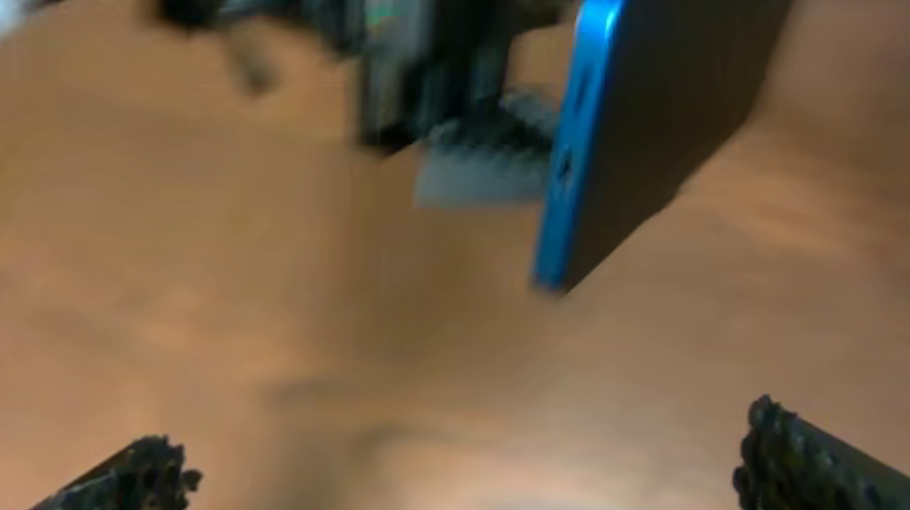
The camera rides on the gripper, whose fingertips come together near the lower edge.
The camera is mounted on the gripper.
Question: Distance of the phone seen at (688, 7) from the gripper fingertips?
Answer: Estimated at 0.111 meters.

